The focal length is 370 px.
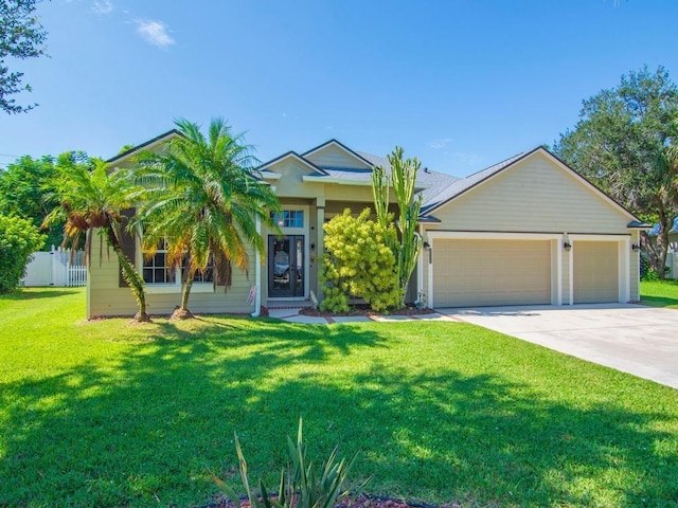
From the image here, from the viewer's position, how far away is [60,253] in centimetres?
1975

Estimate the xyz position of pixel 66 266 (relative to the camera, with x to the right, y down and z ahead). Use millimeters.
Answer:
(-14676, 655, 19906)

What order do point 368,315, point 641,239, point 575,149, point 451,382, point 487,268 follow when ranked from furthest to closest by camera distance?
1. point 575,149
2. point 641,239
3. point 487,268
4. point 368,315
5. point 451,382

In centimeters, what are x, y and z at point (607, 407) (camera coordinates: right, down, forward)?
(322, 185, 443)

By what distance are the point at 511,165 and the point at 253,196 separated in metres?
9.20

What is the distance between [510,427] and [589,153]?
2954 cm

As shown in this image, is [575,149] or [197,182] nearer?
[197,182]

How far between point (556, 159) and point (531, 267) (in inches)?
158

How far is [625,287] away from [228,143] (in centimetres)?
1526

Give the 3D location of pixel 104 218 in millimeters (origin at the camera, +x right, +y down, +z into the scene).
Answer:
(-5242, -793, 8266)

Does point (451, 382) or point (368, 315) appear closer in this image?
point (451, 382)

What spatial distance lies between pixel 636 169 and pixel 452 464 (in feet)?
94.9

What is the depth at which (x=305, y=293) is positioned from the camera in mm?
13633

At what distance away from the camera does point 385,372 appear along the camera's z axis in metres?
5.73

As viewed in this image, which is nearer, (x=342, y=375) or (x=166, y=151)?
(x=342, y=375)

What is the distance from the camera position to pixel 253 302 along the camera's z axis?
11.0 m

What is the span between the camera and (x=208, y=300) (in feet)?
36.1

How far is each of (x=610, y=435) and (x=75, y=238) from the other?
33.6ft

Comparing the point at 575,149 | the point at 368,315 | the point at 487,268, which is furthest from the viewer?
the point at 575,149

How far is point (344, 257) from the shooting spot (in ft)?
35.7

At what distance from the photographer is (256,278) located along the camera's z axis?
11.0 meters

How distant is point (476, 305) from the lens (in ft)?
42.9

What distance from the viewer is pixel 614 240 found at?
1431 cm
